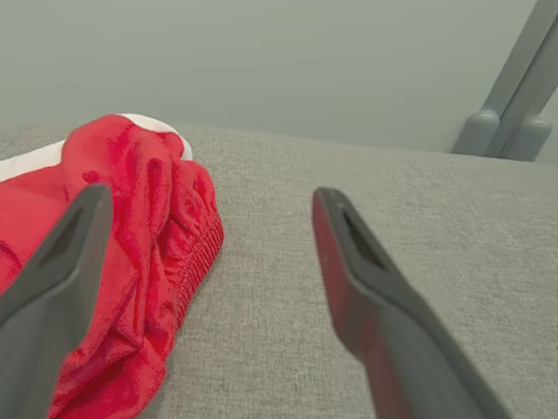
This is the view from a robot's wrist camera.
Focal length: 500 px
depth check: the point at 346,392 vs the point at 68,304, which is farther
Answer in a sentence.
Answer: The point at 346,392, it's more distant.
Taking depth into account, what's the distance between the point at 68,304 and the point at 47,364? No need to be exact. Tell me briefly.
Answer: Around 10 mm, point to point.
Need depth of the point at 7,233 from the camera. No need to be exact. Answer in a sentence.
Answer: The point at 7,233 sits about 166 mm away.
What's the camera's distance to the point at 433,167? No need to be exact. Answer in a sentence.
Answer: I'd estimate 346 mm.
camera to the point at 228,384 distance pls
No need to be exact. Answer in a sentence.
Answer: Its depth is about 210 mm.
